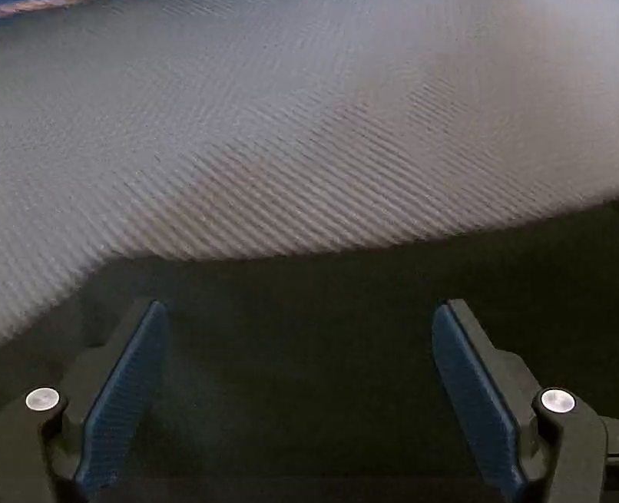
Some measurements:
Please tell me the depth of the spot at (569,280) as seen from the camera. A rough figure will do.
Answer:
197 millimeters.
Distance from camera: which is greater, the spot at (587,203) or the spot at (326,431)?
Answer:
The spot at (587,203).
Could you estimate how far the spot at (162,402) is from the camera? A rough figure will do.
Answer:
150 millimeters.
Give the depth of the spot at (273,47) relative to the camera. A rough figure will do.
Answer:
286 millimeters.
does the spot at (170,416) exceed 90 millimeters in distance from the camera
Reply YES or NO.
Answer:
YES.
